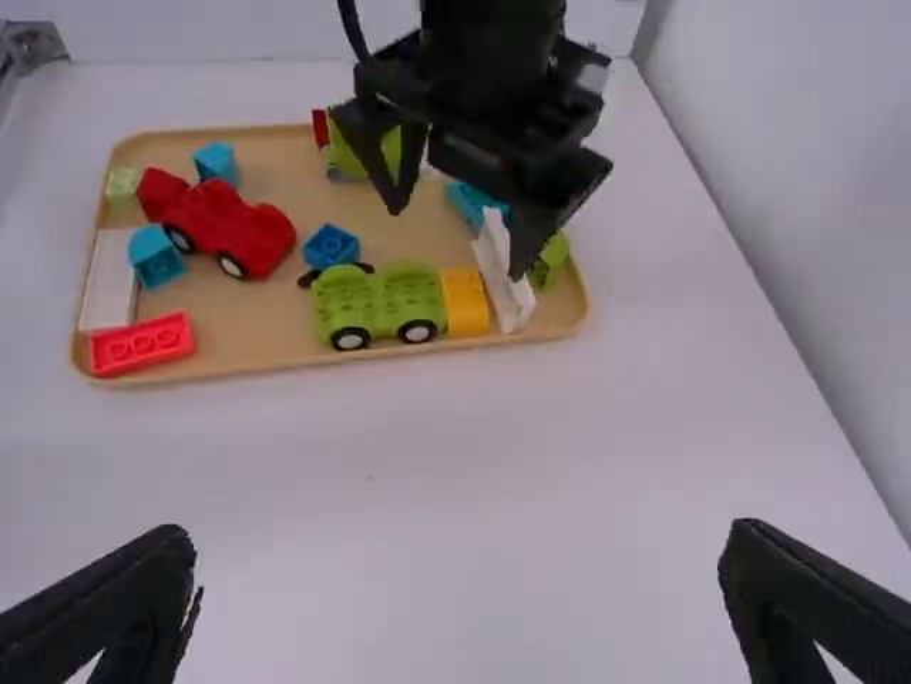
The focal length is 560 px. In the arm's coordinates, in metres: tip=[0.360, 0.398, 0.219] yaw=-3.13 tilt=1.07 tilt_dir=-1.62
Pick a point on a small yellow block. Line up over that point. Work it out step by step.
Small yellow block: at (463, 285)
Where the gripper would land: (415, 682)
Gap right in the picture ~ 0.025 m
Gap up in the picture ~ 0.262 m
Picture right, in the arm's axes = (cos(yaw), sin(yaw)) = (cos(-3.13), sin(-3.13)) = (-1.000, -0.012)
Picture up, in the arm's axes = (-sin(yaw), cos(yaw)) = (0.012, -1.000)
Move = gap right * picture right + gap up * picture up = 0.025 * (-1.000, -0.012) + 0.262 * (0.012, -1.000) = (-0.022, -0.262) m
Target = tip + move = (0.360, 0.398) + (-0.022, -0.262) = (0.338, 0.136) m
Length of the move = sqrt((-0.022)**2 + (-0.262)**2) = 0.263 m
Already lined up (within 0.02 m)? 0.263 >= 0.02, so no
